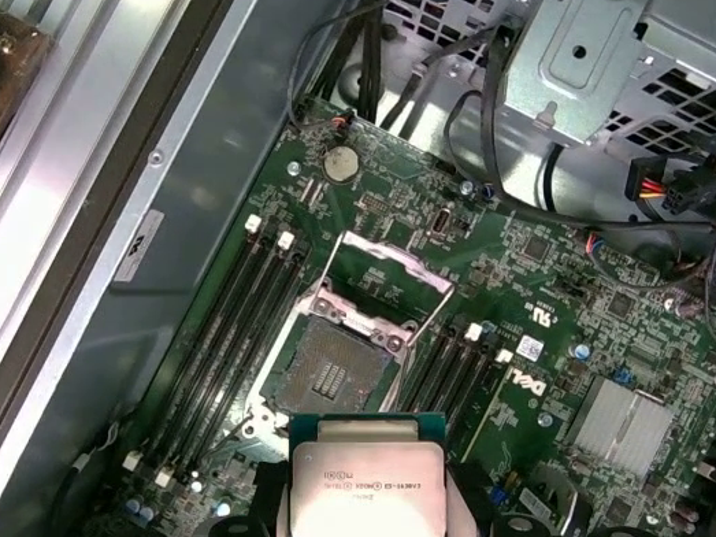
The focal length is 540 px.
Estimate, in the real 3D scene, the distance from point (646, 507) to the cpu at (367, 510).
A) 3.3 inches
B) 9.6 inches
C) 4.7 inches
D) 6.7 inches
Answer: B
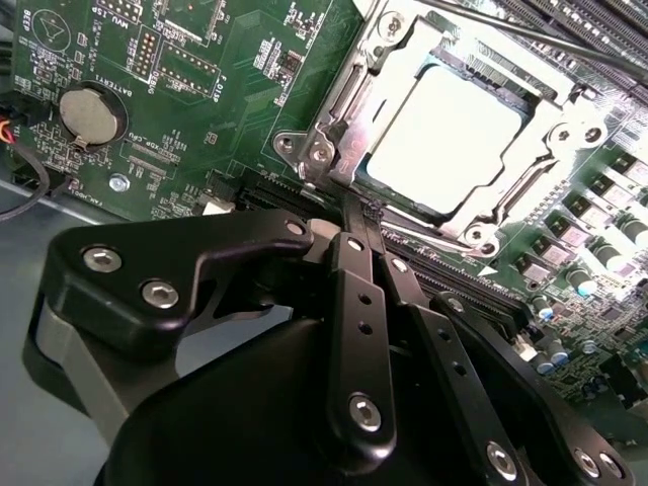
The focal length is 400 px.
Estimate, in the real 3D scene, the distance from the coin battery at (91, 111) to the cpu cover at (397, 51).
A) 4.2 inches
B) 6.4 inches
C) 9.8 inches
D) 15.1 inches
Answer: A
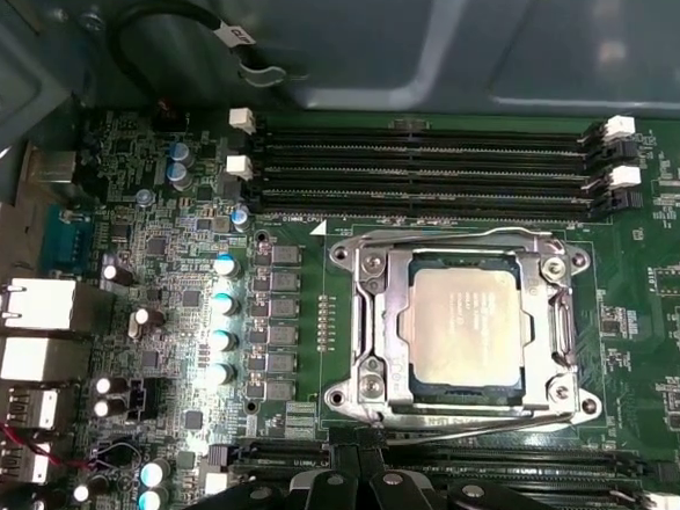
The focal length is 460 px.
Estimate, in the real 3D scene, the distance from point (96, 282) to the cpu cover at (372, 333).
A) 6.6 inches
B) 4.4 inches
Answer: B
